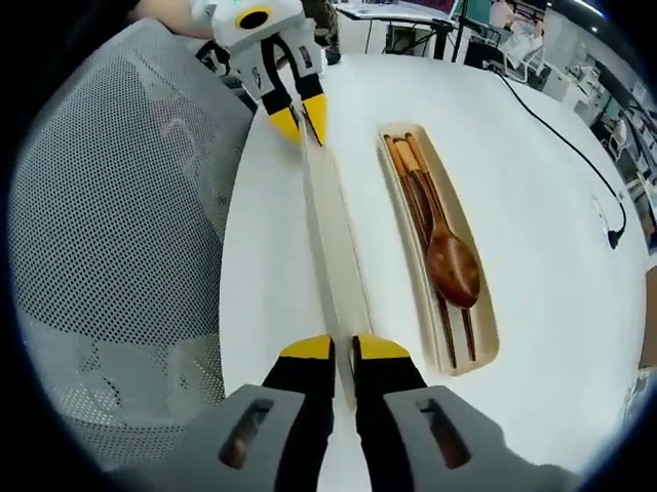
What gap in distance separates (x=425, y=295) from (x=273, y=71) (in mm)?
239

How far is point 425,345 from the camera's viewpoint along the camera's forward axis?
141 mm

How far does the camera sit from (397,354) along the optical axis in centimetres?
8.3

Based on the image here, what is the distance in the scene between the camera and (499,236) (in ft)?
0.562

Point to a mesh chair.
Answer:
(113,226)

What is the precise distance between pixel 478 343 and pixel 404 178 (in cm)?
15.7

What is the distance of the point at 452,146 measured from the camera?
223 mm

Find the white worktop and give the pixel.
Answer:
[534,205]

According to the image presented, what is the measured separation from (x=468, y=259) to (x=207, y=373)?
0.243m

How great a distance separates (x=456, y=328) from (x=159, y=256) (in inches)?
9.97

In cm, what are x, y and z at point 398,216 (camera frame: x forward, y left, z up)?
(18.5, -5.2, 2.1)

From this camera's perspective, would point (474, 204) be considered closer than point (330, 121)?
Yes

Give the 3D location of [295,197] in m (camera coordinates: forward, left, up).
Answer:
(0.203, 0.042, 0.041)

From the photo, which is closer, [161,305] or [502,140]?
[161,305]

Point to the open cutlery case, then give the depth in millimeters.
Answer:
(412, 255), 168 millimeters

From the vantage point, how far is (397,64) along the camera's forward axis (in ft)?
1.132

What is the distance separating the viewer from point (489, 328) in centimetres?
12.2

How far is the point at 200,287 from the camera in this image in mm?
178

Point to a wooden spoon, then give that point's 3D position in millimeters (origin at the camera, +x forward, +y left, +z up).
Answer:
(452, 262), at (144, -83, -17)

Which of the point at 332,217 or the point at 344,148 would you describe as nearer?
the point at 332,217

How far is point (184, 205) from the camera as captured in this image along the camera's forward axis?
0.179 m
